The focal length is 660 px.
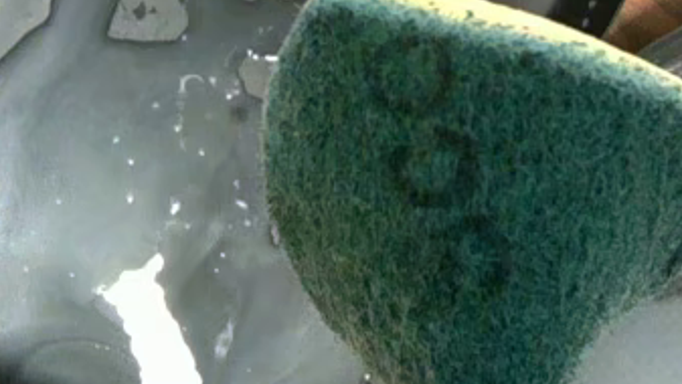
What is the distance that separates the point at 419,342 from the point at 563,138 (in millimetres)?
26

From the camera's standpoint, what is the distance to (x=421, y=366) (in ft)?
0.232

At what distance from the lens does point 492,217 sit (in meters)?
0.065

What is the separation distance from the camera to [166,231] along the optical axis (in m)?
0.247

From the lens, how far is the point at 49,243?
0.246 m

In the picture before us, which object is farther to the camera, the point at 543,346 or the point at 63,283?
the point at 63,283

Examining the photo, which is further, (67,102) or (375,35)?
(67,102)

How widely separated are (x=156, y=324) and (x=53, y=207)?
0.053 m

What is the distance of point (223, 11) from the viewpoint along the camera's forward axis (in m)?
0.235

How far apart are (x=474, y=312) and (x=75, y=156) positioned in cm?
20.3

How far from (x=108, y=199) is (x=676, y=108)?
0.214 meters

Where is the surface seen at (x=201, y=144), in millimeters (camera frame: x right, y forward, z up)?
(-47, 242, 17)

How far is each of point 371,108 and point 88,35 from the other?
0.191m

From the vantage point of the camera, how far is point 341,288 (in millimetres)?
76

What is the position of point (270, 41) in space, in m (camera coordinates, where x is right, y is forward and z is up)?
(-0.023, 0.237, 0.053)

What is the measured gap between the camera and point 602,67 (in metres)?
0.064

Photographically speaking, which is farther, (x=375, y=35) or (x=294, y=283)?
(x=294, y=283)

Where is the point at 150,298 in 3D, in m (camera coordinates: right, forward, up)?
(-0.066, 0.252, -0.038)

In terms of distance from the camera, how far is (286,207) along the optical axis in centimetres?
7.9

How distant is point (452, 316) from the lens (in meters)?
0.068
